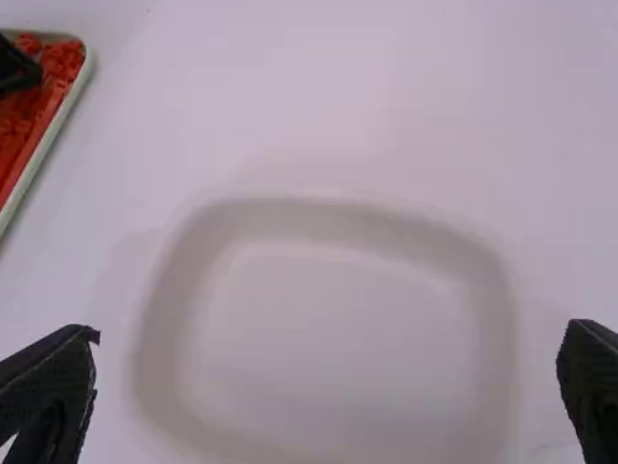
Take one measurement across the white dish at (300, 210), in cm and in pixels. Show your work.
Real size ≈ 18.6 cm
Edge pixels: (134, 330), (518, 330)
Apparent size = 518 - 134 = 384 px
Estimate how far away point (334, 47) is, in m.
0.38
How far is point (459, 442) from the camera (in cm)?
23.2
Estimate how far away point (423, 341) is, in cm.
26.0
